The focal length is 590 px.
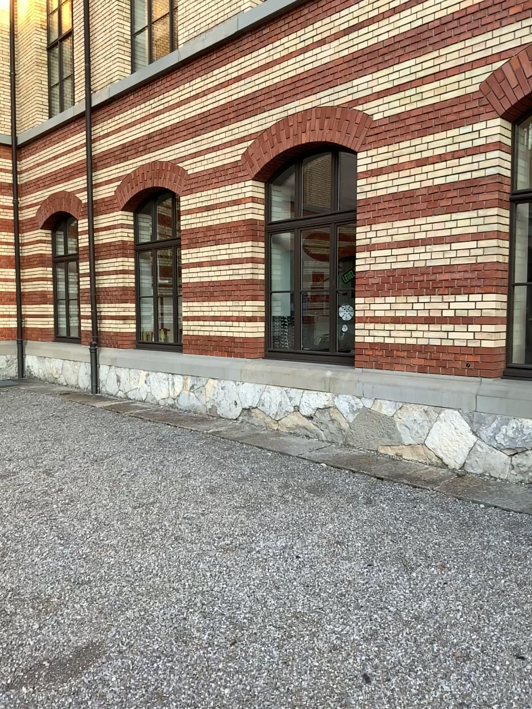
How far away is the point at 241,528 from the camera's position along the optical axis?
417 centimetres

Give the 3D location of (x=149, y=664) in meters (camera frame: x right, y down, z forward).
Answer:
(-0.51, 1.41, 2.60)

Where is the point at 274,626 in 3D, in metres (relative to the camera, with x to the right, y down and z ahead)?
(0.05, 1.38, 2.91)

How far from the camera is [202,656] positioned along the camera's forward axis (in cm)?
266

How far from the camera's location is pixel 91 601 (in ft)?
10.4

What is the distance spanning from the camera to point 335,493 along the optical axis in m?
4.95

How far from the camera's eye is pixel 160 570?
353 cm

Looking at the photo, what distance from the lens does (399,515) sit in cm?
443

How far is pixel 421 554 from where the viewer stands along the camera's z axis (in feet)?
12.3

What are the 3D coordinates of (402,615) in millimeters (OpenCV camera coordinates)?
(700, 1371, 3002)

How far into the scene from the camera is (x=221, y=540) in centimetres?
398

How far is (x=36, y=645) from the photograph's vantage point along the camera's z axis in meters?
2.75

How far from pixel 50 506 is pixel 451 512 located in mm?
3071

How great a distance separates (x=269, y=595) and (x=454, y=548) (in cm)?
135
